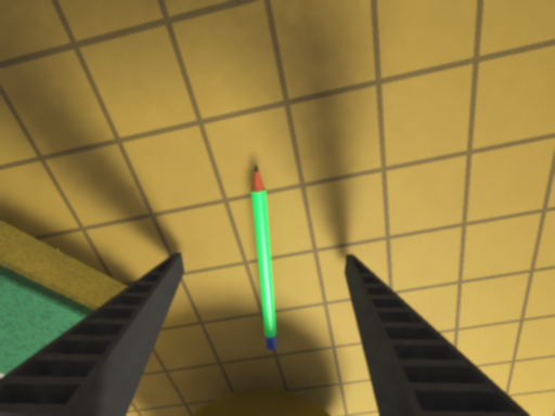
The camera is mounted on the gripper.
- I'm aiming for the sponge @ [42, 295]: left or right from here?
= left
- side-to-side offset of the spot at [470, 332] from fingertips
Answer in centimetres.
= 12.9 right
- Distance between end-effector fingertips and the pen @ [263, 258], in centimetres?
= 0.6
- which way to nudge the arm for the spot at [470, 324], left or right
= right
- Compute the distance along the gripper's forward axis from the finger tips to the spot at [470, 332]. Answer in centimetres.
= 0.7
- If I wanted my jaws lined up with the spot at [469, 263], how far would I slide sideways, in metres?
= 0.113 right
